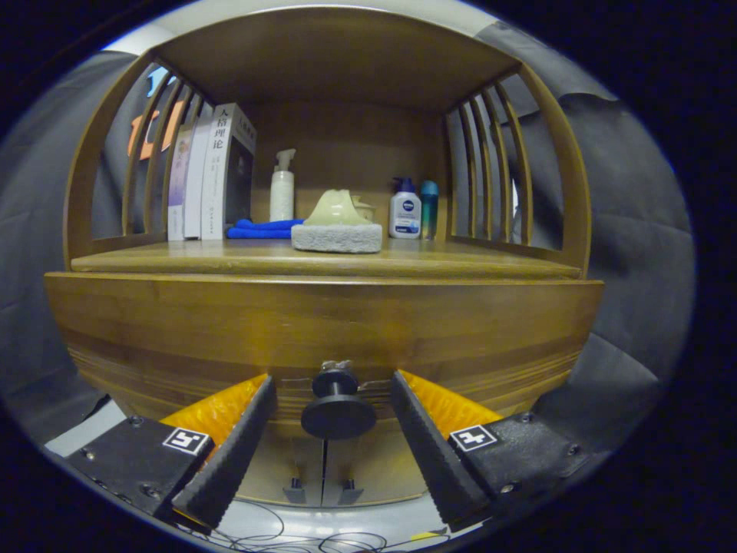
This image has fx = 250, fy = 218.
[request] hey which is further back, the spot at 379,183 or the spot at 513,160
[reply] The spot at 379,183
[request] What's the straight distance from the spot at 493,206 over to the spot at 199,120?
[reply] ~52.6 cm
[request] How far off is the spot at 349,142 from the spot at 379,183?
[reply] ~13.0 cm
